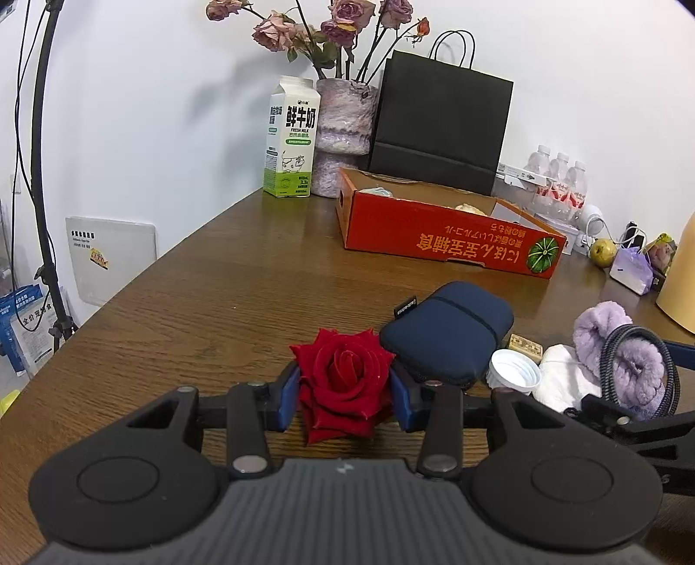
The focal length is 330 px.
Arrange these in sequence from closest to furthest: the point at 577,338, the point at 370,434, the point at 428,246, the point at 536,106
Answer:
the point at 370,434
the point at 577,338
the point at 428,246
the point at 536,106

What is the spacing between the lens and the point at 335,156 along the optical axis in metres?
0.58

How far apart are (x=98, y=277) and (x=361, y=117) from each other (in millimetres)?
965

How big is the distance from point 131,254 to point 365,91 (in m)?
0.79

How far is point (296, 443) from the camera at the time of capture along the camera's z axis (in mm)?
147

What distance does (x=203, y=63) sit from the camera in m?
0.59

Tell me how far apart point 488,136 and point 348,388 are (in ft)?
1.97

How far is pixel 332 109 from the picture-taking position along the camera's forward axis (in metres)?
0.53

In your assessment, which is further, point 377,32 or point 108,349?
point 377,32

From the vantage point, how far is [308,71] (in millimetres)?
599

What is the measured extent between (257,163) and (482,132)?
0.50 metres

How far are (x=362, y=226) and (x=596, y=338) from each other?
0.27 metres

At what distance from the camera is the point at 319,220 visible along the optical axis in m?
0.47

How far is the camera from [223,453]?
13.0 centimetres

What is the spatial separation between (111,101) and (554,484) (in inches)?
41.98

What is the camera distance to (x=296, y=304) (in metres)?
0.26

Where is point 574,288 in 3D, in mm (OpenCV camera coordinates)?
(359, -2, 417)

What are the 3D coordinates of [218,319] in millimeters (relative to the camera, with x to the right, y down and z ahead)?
(-94, 21, 226)

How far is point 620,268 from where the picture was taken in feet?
1.68

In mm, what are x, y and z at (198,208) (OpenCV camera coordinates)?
(-382, -211, 761)

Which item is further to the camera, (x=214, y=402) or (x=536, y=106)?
(x=536, y=106)

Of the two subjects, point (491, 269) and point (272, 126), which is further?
point (272, 126)

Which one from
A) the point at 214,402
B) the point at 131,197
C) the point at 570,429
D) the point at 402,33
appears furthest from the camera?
the point at 131,197
